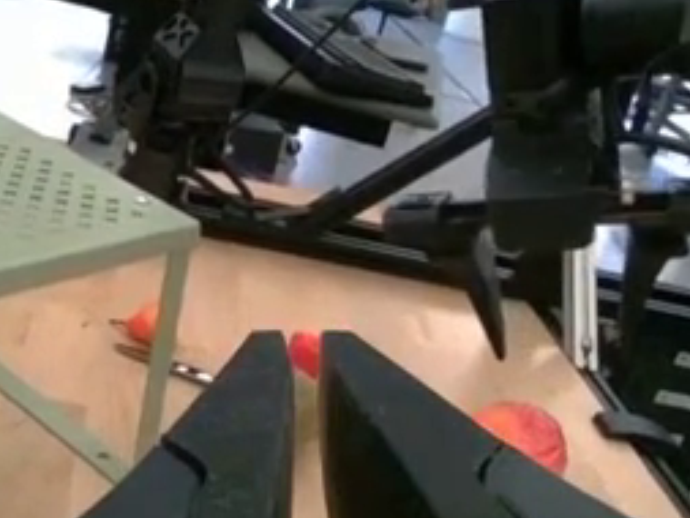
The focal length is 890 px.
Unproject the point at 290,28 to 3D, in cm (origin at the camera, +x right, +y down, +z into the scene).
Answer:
(-7.8, -31.9, 120.9)

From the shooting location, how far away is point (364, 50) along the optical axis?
1304 millimetres

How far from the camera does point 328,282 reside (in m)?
0.753

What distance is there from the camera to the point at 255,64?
1.147 metres

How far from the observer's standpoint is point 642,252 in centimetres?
50.0

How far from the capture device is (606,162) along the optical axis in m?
0.445

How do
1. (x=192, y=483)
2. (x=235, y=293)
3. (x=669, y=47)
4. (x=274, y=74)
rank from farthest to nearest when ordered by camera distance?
1. (x=274, y=74)
2. (x=235, y=293)
3. (x=669, y=47)
4. (x=192, y=483)

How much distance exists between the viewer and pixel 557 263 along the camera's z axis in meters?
0.825

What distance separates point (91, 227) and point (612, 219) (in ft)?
0.906

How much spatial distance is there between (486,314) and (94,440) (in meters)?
0.232

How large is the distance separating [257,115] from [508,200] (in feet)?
2.397

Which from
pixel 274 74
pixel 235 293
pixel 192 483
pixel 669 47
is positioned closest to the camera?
pixel 192 483

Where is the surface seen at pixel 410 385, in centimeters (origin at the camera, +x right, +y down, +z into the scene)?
(0.6, 1.3, 9.1)

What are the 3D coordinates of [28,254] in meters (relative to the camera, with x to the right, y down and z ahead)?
(-0.118, -0.001, 0.317)

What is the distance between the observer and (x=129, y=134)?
2.449ft

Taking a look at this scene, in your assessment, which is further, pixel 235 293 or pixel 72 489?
pixel 235 293

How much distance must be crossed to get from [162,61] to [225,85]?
0.057m

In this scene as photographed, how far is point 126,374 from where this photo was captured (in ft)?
1.760

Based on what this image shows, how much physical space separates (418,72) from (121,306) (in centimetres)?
80.7

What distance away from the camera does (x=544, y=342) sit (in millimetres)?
768

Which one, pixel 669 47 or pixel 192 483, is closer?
pixel 192 483

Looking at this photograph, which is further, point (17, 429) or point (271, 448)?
point (17, 429)

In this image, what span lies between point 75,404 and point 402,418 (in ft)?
1.458
